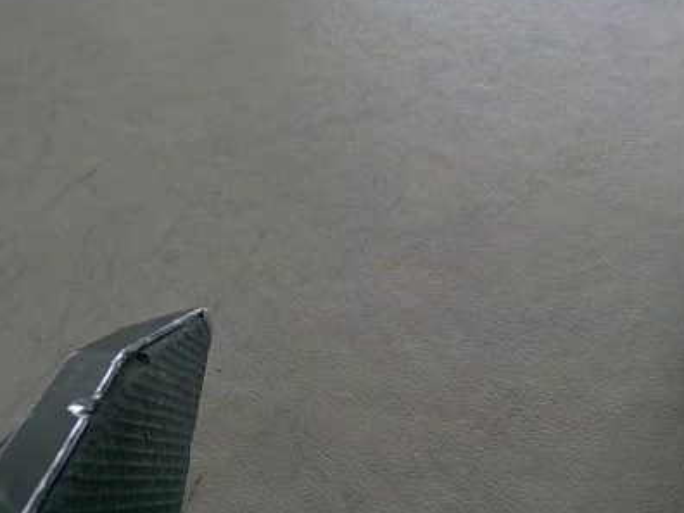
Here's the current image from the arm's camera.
<question>Find out if the spot at [275, 135] is farther than 9 cm from the camera</question>
<answer>Yes.</answer>
<question>Report the depth difference of the spot at [424, 128] with respect to the spot at [555, 392]. Measure in centimetres.</question>
<answer>Just about 4.1 cm.</answer>
<question>If I'm looking through this camera, how far away is the spot at [265, 130] in centimetres?</question>
<answer>Estimated at 14.9 cm.</answer>
<question>Find the depth of the spot at [2, 391]. Measure in centimetres.</question>
<answer>Roughly 11.5 cm from the viewpoint.</answer>
<question>depth from camera for the spot at [363, 102]
Measure in centimetres.</question>
<answer>It's 15.1 cm away.</answer>
<question>How far is the spot at [437, 56] from me, looking through this camera in centimetres?</question>
<answer>15.9 cm.</answer>
<question>Estimate the true distance between the spot at [363, 102] and the spot at [265, 130]. Measure in centimetres.</question>
<answer>approx 2.2 cm</answer>
